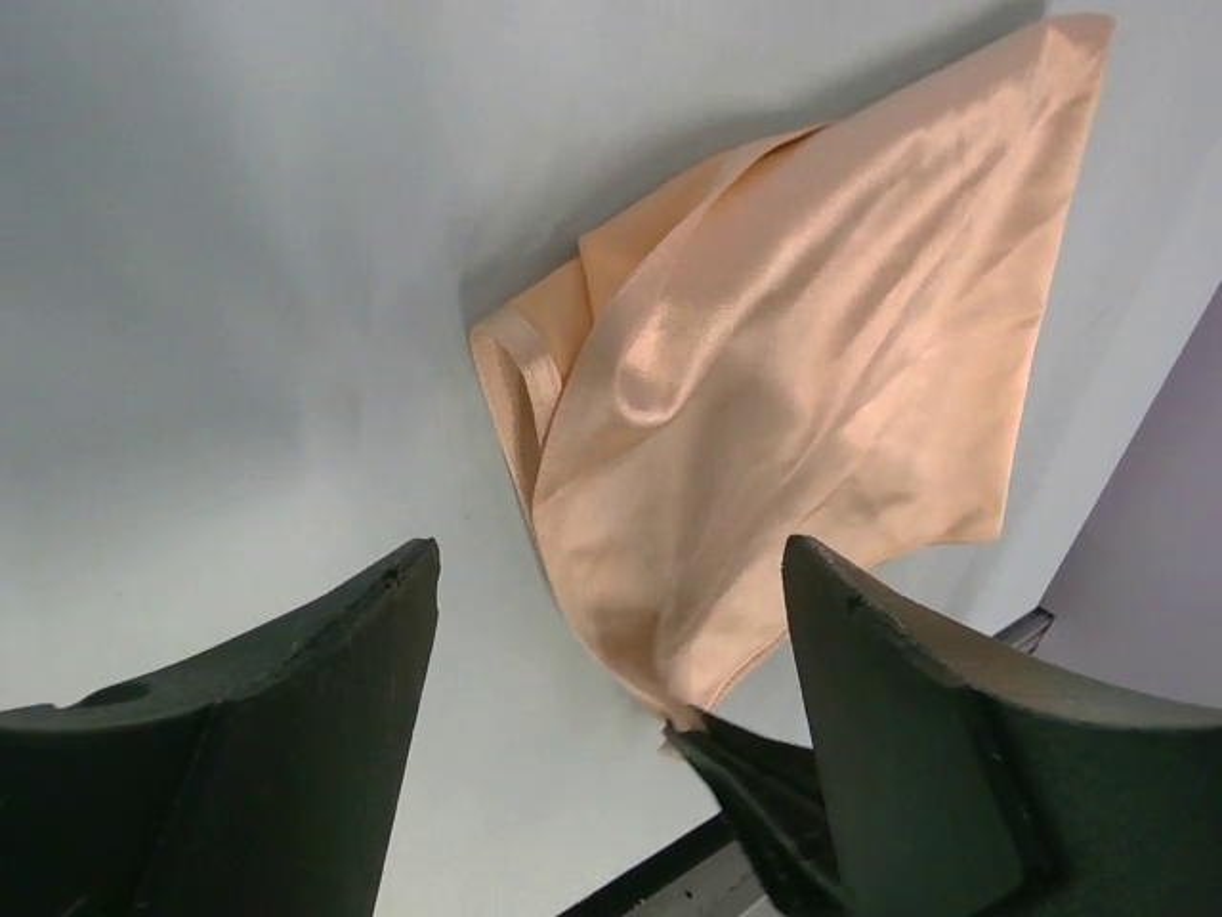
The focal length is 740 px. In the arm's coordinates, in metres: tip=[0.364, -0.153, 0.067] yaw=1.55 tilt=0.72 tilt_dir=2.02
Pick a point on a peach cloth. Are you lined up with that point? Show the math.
Peach cloth: pixel (787, 348)
Spot straight below the gripper: (468, 434)
Gap right in the picture ≈ 0.112 m
Gap up in the picture ≈ -0.006 m (as if seen from straight overhead; perspective puts the point's pixel above the landing spot)
Picture right, in the arm's axes = (cos(yaw), sin(yaw)) = (cos(1.55), sin(1.55)) = (0.021, 1.000)
Picture up, in the arm's axes = (-sin(yaw), cos(yaw)) = (-1.000, 0.021)
Move = gap right · picture right + gap up · picture up = 0.112 · (0.021, 1.000) + (-0.006) · (-1.000, 0.021) = (0.008, 0.112) m
New position = tip + move = (0.364, -0.153) + (0.008, 0.112) = (0.372, -0.041) m
Length of the move = √(0.008² + 0.112²) = 0.112 m
Lined up (within 0.02 m)? 0.112 ≥ 0.02, so no
